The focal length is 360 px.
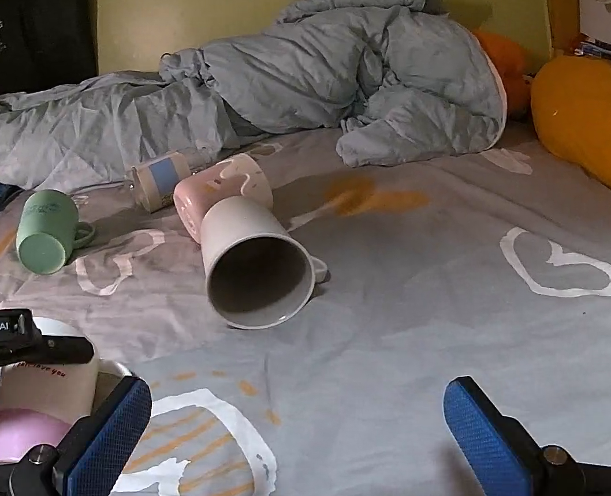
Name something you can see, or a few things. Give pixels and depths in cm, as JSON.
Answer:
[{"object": "pink cup", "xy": [223, 188], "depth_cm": 37.1}, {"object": "green mug", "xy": [45, 229], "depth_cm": 35.4}, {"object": "grey duvet", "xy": [298, 84], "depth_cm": 65.7}, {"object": "small blue-banded cup", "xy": [160, 178], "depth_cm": 48.1}, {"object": "white cup", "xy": [255, 261], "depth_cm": 33.7}]

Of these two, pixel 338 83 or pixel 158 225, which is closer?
pixel 158 225

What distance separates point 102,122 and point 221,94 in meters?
0.240

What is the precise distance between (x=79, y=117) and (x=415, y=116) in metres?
0.640

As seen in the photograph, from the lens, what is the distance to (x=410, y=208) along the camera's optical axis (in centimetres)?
41.7

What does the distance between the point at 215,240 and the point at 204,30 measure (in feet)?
2.949

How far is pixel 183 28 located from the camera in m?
0.855

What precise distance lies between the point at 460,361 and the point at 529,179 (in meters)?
0.412

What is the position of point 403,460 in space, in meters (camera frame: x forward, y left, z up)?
(0.166, -0.055, -0.117)

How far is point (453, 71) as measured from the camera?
2.156 ft

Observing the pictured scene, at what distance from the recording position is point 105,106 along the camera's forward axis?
0.579m

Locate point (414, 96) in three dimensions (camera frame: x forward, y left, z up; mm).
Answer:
(598, -202, 285)

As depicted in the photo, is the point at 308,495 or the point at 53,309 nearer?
the point at 308,495

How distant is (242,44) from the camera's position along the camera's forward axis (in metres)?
0.645

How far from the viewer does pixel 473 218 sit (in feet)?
1.261

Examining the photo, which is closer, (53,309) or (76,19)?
(53,309)

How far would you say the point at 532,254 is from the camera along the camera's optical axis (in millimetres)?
312

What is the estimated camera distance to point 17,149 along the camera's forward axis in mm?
545
